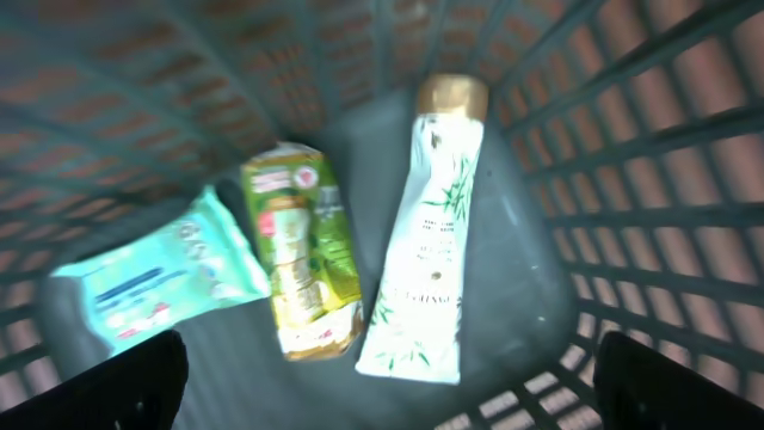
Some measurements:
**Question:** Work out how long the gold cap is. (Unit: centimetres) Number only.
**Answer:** 4.7

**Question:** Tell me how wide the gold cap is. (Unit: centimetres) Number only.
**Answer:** 2.6

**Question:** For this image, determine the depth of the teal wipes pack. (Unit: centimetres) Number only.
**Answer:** 26.3

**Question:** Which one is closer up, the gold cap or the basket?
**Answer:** basket

